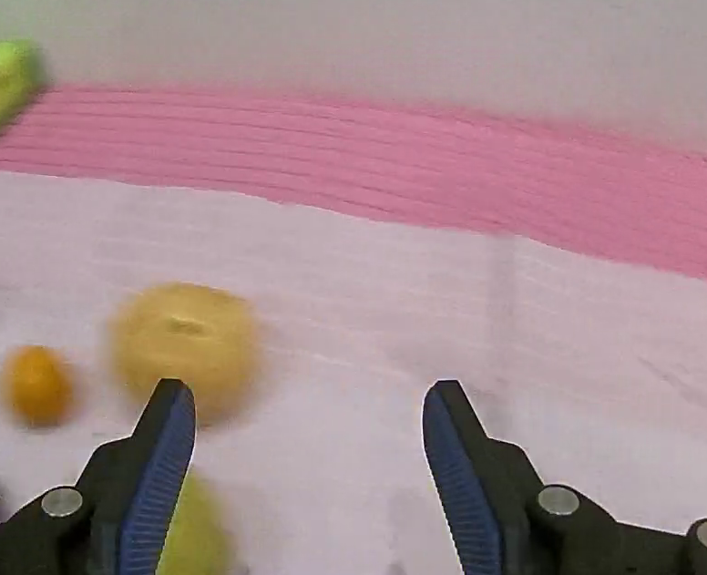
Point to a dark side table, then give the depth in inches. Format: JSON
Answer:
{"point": null, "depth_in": null}
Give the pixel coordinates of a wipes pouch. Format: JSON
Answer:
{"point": null}
